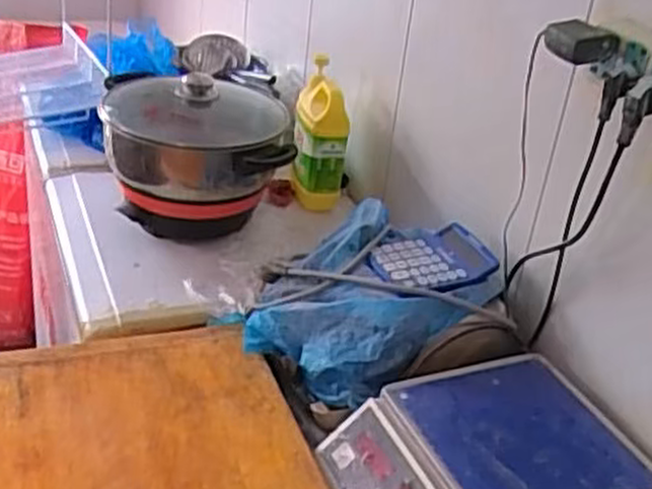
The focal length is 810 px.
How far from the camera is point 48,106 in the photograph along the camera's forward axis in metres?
1.629

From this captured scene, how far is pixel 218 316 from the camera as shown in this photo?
1.143 metres

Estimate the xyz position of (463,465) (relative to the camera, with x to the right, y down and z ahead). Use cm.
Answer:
(14.2, 22.8, 83.1)

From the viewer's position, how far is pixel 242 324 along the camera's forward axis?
1.105m

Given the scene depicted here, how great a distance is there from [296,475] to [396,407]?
134 millimetres

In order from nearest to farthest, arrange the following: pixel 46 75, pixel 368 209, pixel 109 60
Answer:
pixel 368 209 < pixel 109 60 < pixel 46 75

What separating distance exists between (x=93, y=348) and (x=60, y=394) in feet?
0.301

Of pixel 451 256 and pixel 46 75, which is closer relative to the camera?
pixel 451 256

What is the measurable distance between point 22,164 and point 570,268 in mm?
1521

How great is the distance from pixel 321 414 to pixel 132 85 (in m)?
0.666

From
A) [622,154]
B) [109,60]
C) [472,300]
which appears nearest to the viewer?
[622,154]

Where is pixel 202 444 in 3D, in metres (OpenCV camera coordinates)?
(-0.139, 0.225, 0.907)

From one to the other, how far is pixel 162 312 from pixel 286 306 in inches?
7.21

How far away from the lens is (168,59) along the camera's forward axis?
1.689 m

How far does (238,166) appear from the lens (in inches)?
47.17

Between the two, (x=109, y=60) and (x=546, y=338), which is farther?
(x=109, y=60)

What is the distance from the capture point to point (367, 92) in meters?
1.592

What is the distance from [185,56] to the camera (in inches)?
69.84

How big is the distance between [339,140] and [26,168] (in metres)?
0.978

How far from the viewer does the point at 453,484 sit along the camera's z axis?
31.61 inches

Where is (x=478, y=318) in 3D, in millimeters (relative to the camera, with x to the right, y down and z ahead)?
(193, 93, 1020)

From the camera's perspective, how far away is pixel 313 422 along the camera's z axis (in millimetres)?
989

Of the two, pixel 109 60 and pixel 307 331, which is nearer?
pixel 307 331
